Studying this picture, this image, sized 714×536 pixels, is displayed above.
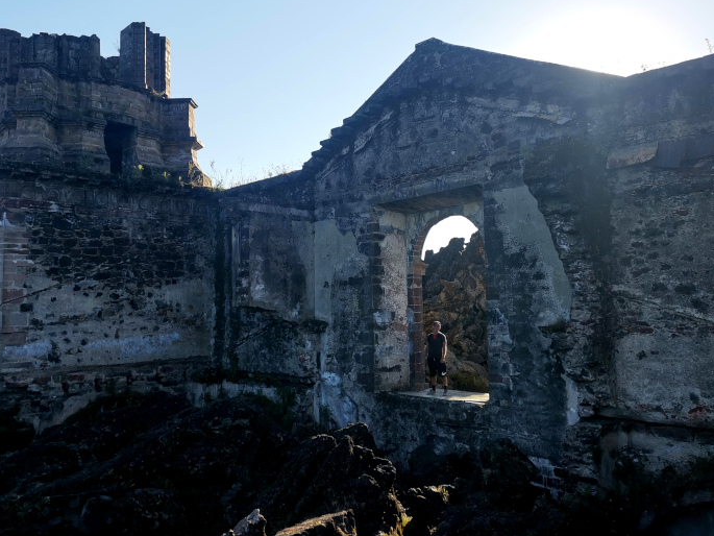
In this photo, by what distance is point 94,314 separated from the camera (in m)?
9.79

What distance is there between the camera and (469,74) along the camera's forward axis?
313 inches

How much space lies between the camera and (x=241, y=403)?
8.50 m

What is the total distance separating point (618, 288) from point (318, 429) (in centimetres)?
520

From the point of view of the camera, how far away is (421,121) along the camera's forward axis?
8547mm

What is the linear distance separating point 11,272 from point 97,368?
6.99ft

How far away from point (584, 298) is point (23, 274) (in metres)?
8.38

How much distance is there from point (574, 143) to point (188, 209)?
24.0 ft

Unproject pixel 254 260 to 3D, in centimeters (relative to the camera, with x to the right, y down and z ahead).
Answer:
(-178, -14, 984)

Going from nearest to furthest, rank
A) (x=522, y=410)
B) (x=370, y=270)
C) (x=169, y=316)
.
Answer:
(x=522, y=410) < (x=370, y=270) < (x=169, y=316)

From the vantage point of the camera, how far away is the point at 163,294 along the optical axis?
10.6 m

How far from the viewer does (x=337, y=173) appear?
966cm

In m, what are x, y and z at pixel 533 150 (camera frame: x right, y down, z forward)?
(2.20, -1.47, 7.20)

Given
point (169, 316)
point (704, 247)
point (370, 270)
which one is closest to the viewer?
point (704, 247)

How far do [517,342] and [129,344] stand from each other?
6796 mm

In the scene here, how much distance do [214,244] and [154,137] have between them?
265cm

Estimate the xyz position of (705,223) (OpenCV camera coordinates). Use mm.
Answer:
(3531, -452, 5933)

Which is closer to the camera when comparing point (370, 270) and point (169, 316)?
point (370, 270)

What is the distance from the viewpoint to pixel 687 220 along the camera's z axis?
604 centimetres

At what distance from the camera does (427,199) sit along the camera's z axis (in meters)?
8.71

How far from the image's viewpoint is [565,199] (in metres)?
6.71

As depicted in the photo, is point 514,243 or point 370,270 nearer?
point 514,243

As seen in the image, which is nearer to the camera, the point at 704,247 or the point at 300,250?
the point at 704,247
